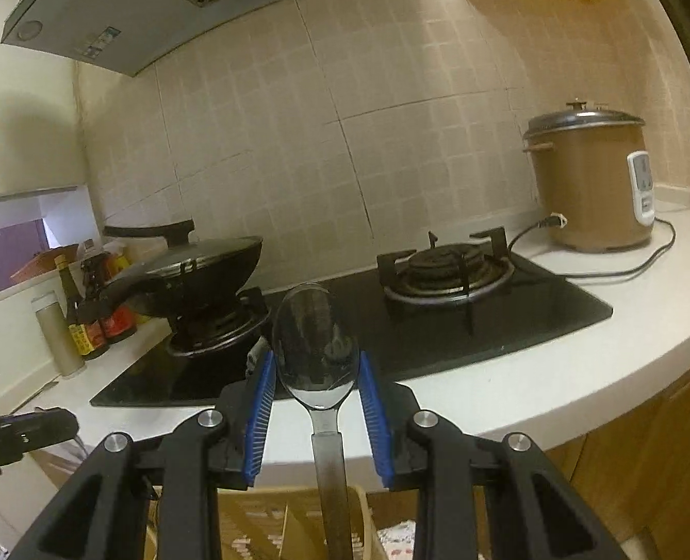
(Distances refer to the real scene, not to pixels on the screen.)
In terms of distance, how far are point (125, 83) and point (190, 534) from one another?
1117 millimetres

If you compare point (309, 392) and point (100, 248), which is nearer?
point (309, 392)

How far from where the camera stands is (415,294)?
453 millimetres

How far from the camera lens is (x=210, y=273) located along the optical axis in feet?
1.441

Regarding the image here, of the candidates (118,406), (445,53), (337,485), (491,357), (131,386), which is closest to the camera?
(337,485)

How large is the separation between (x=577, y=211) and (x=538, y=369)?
0.362 m

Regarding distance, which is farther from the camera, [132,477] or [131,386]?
[131,386]

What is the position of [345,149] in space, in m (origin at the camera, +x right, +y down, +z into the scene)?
(0.006, -0.311, 0.712)

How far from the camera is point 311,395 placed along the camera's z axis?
115 mm

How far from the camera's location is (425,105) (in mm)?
667

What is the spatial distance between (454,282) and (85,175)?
1099mm

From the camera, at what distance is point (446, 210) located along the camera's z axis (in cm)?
73.6

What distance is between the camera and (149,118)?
70.4 cm

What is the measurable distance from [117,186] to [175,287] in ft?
2.143

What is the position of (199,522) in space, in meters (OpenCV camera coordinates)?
(-0.027, 0.048, 0.044)

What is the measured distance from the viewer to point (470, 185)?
0.713 m

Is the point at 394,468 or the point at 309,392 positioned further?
the point at 309,392

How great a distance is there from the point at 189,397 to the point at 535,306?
17.12 inches

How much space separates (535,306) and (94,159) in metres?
1.197

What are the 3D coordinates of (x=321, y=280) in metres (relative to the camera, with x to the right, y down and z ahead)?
(-0.056, 0.001, 0.766)

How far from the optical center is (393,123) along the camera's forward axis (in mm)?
687

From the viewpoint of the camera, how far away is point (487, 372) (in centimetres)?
26.1

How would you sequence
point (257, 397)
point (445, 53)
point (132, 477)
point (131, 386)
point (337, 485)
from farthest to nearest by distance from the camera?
point (445, 53) → point (131, 386) → point (337, 485) → point (257, 397) → point (132, 477)
